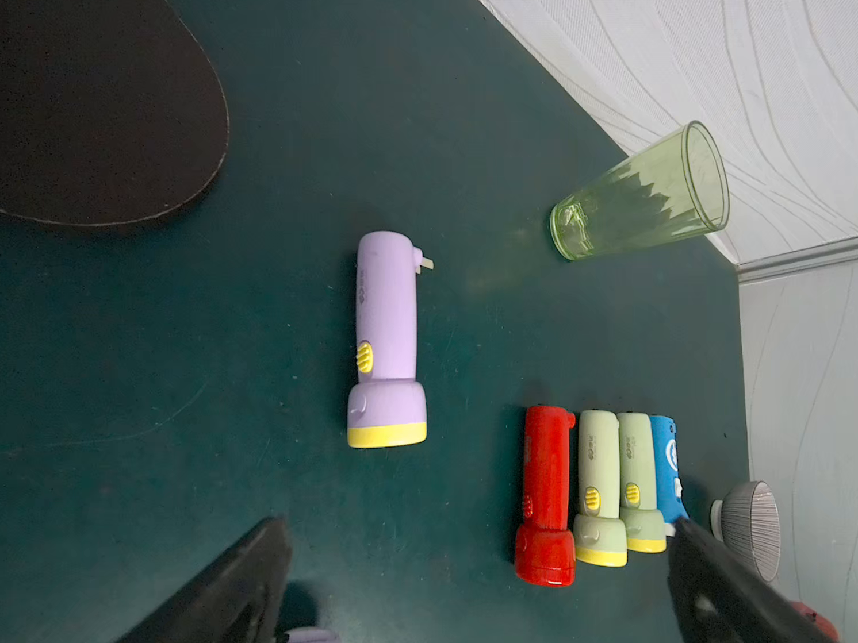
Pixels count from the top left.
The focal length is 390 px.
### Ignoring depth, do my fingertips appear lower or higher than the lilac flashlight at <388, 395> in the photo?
Lower.

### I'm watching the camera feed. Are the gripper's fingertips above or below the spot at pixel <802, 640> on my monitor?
Above.

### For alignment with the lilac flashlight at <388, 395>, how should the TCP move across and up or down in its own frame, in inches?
2.0 inches left, 1.7 inches down.

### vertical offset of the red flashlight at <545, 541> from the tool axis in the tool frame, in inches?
6.8 inches down.

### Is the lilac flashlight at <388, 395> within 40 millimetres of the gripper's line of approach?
No.

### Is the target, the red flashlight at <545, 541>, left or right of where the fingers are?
Right.

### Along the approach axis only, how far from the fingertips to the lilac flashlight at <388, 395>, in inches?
4.5 inches.

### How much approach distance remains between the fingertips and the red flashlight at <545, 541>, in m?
0.123 metres.

